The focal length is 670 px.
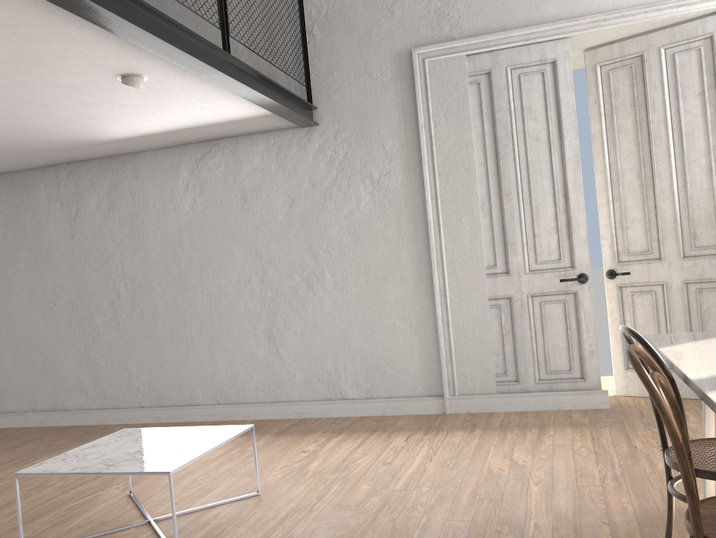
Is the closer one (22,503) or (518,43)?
(22,503)

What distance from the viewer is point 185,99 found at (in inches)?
179

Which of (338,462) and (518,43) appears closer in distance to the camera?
(338,462)

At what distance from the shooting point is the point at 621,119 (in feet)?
17.3

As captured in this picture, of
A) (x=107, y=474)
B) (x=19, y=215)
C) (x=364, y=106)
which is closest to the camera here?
(x=107, y=474)

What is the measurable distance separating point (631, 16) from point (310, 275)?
125 inches

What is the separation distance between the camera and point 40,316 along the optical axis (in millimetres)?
6470

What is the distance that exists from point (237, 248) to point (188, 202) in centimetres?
63

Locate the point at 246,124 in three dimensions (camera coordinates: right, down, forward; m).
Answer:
(-0.89, -1.17, 5.40)

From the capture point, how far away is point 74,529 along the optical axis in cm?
349

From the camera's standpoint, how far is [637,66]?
16.9 feet

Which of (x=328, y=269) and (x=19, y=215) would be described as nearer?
(x=328, y=269)

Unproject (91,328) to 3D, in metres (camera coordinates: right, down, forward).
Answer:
(-2.50, 0.56, 6.31)

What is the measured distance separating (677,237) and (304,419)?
330 centimetres

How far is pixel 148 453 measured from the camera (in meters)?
3.33

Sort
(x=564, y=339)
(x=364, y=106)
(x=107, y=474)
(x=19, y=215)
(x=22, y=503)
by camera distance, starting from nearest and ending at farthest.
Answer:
(x=107, y=474) → (x=22, y=503) → (x=564, y=339) → (x=364, y=106) → (x=19, y=215)

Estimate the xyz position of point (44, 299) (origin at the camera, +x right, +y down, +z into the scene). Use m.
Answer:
(-3.00, 0.29, 6.45)

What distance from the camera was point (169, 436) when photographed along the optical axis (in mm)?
3665

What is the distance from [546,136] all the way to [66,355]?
4771mm

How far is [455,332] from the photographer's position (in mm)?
5329

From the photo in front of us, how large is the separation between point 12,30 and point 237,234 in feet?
9.46

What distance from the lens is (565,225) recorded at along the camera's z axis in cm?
511

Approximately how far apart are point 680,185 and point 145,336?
469 cm
